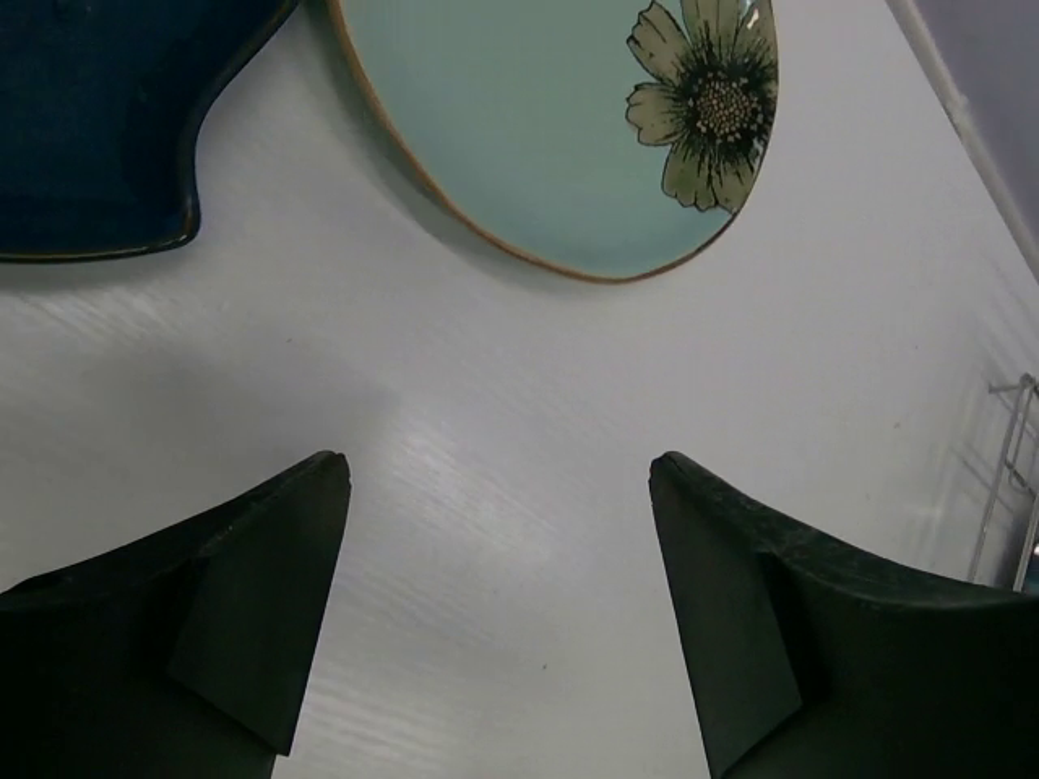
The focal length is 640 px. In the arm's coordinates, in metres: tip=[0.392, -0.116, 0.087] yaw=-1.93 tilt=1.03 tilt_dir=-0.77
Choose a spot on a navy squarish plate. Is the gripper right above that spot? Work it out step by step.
Navy squarish plate: pixel (98, 132)
Where the gripper would land: (389, 451)
Gap right in the picture ≈ -0.080 m
Gap up in the picture ≈ 0.079 m
Picture right, in the arm's axes = (cos(yaw), sin(yaw)) = (cos(-1.93), sin(-1.93)) = (-0.352, -0.936)
Picture up, in the arm's axes = (-sin(yaw), cos(yaw)) = (0.936, -0.352)
Move = gap right * picture right + gap up * picture up = -0.080 * (-0.352, -0.936) + 0.079 * (0.936, -0.352) = (0.102, 0.047) m
New position = tip + move = (0.392, -0.116) + (0.102, 0.047) = (0.494, -0.069) m
Length of the move = sqrt(0.102^2 + 0.047^2) = 0.112 m
Lined up (within 0.02 m)? 0.112 >= 0.02, so no
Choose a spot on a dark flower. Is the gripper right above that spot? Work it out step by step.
Dark flower: pixel (718, 107)
Where the gripper would land: (389, 451)
Gap right in the picture ≈ 0.142 m
Gap up in the picture ≈ 0.142 m
Picture right, in the arm's axes = (cos(yaw), sin(yaw)) = (cos(-1.93), sin(-1.93)) = (-0.352, -0.936)
Picture up, in the arm's axes = (-sin(yaw), cos(yaw)) = (0.936, -0.352)
Move = gap right * picture right + gap up * picture up = 0.142 * (-0.352, -0.936) + 0.142 * (0.936, -0.352) = (0.083, -0.183) m
New position = tip + move = (0.392, -0.116) + (0.083, -0.183) = (0.475, -0.299) m
Length of the move = sqrt(0.083^2 + (-0.183)^2) = 0.201 m
Lined up (within 0.02 m)? 0.201 >= 0.02, so no
